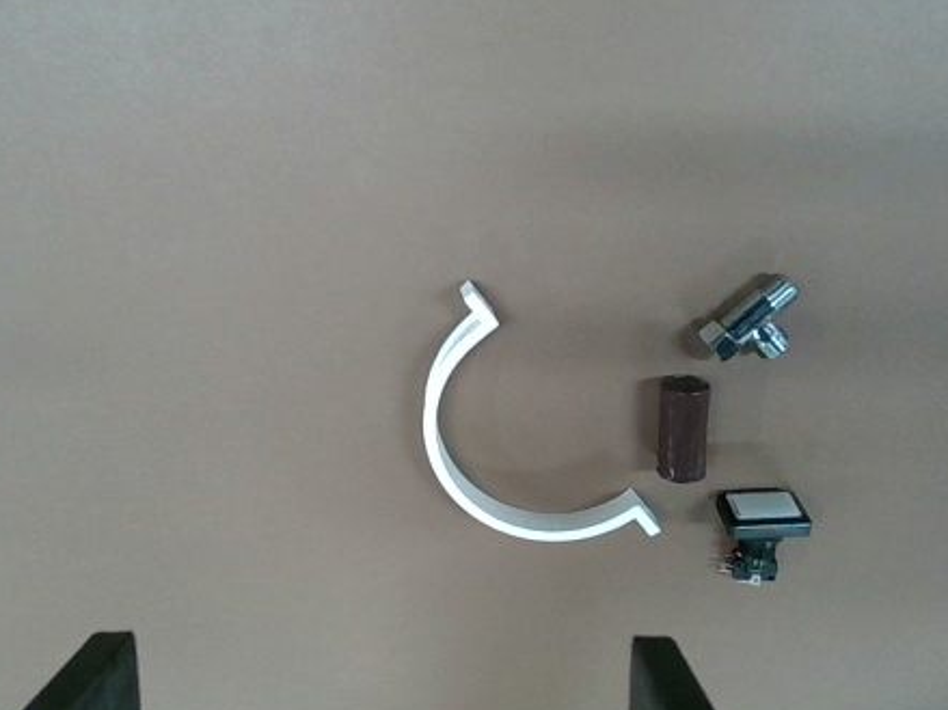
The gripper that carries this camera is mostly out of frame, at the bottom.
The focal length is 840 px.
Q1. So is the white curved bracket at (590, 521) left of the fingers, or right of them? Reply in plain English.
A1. With respect to the fingers, the white curved bracket at (590, 521) is located on the right.

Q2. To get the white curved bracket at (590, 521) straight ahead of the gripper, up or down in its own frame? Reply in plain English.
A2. In the end effector's frame, the vertical direction toward the white curved bracket at (590, 521) is down.

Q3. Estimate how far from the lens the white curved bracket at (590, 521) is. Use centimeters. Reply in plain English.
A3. From the viewpoint of this photo, the white curved bracket at (590, 521) is 53.8 cm away.

